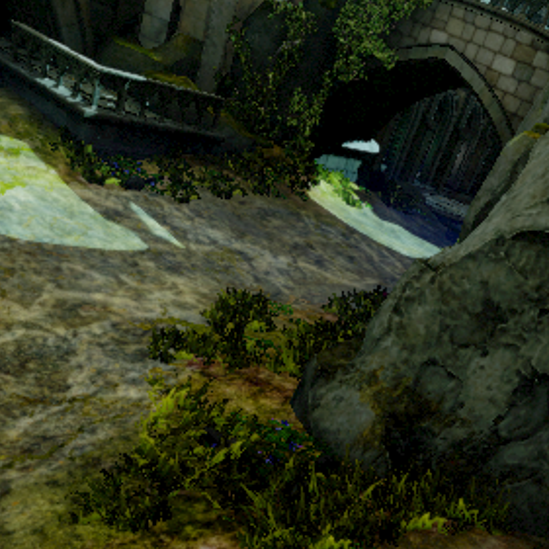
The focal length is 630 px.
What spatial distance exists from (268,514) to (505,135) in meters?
14.5

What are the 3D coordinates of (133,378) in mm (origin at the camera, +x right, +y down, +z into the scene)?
(-1721, 1363, 8144)

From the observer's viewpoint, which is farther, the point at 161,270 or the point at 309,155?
the point at 309,155

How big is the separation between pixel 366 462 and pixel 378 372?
1.12 meters

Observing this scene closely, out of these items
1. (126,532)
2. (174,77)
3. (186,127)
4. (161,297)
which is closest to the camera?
(126,532)

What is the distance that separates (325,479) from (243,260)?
8.39 meters

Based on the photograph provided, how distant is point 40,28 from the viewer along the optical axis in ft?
63.9

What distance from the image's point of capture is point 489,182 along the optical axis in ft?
41.9

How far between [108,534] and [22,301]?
473cm

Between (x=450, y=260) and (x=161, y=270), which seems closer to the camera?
(x=450, y=260)

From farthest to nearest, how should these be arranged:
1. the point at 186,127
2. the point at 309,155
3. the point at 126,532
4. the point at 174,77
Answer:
1. the point at 309,155
2. the point at 174,77
3. the point at 186,127
4. the point at 126,532

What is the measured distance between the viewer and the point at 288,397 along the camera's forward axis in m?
7.70

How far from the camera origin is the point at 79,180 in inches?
559

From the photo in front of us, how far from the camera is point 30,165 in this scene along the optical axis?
1400cm

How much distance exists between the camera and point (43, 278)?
32.9ft

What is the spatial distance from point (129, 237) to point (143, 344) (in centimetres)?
418

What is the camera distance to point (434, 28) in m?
18.1

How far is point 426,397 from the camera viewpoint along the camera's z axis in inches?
259

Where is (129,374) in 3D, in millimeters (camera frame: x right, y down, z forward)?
(-1787, 1328, 8239)

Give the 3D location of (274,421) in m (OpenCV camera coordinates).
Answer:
(0.03, 1.61, 6.67)

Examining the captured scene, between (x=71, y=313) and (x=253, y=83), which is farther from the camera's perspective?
(x=253, y=83)

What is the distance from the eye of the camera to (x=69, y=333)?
8.81 m

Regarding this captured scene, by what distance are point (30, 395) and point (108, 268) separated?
142 inches
